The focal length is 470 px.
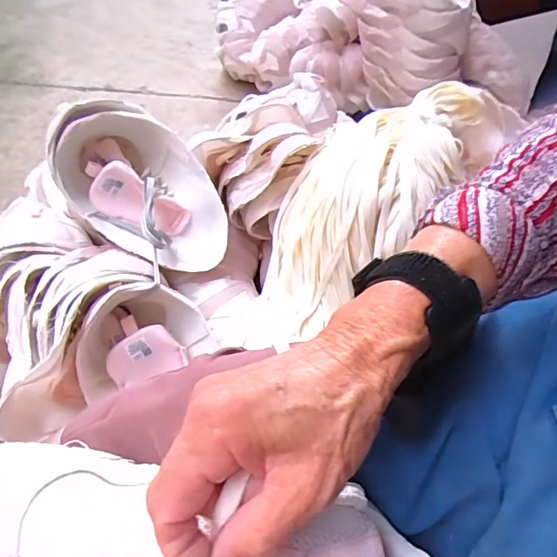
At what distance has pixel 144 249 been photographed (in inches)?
24.02

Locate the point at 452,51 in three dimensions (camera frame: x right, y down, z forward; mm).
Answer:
(352, -460, 939)

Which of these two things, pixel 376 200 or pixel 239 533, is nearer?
pixel 239 533

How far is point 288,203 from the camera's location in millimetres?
601

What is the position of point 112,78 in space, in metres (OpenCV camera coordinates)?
(-0.474, -0.572, 1.327)

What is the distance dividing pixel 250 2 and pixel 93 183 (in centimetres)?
92.3

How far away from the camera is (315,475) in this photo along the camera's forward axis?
0.587 ft

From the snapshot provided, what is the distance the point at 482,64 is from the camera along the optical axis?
1.02 meters

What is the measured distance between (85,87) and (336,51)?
2.330 feet

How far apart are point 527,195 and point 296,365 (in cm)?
14.5

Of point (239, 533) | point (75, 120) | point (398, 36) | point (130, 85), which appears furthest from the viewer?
point (130, 85)

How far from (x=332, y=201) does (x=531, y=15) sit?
1121mm

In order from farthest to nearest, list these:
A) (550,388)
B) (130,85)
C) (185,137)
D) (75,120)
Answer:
(130,85)
(185,137)
(75,120)
(550,388)

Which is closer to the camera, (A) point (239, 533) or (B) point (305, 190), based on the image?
(A) point (239, 533)

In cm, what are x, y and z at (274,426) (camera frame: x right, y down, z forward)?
(-0.2, 5.7, 17.9)

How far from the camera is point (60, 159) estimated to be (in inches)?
23.03

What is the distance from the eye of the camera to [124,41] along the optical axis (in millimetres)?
1512

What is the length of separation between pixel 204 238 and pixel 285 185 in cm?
13.2

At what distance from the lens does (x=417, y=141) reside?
519 mm

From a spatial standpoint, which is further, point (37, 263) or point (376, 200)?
point (37, 263)

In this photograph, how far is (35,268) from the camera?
63.0 centimetres

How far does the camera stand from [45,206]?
0.74 m

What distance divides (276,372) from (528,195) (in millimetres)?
154
